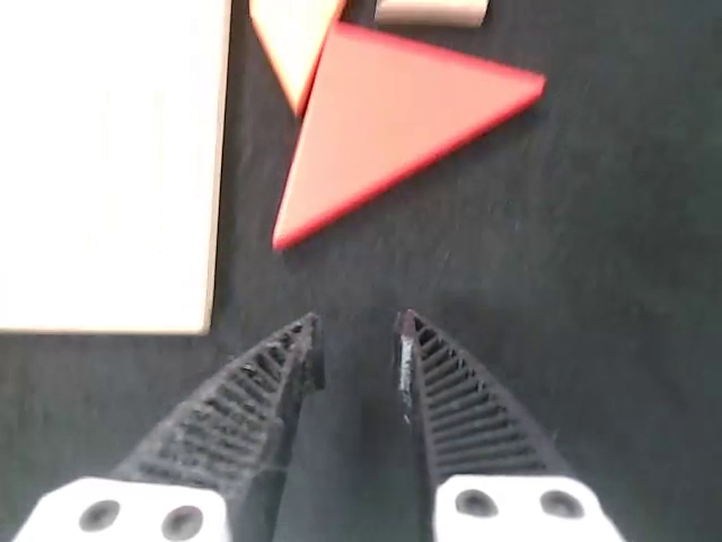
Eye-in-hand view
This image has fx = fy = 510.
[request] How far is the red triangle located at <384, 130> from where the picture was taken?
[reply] Close to 156 millimetres.
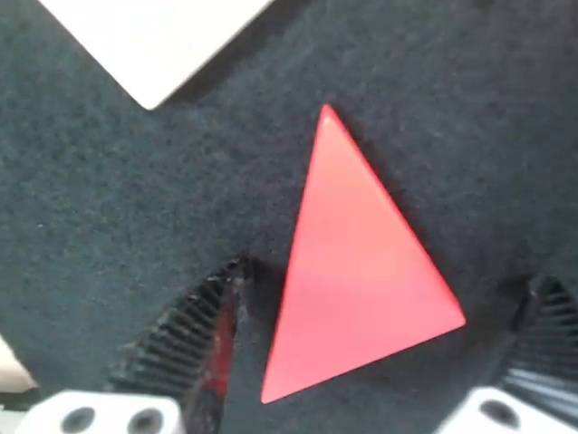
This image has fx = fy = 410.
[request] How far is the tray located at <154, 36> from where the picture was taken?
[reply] Close to 85 millimetres.
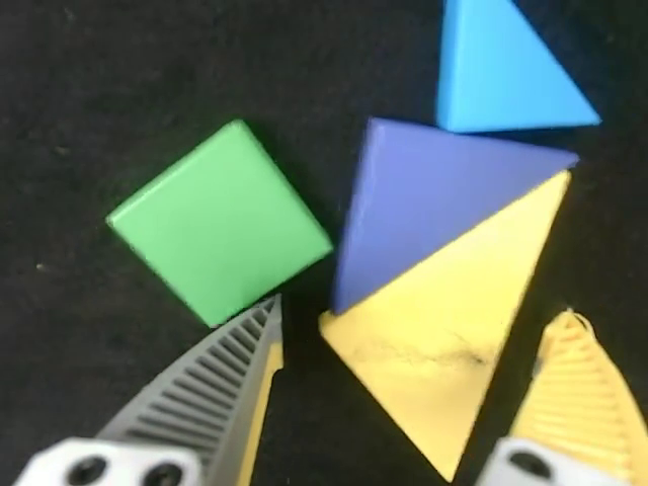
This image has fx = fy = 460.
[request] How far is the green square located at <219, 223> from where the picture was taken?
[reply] Close to 101 millimetres.
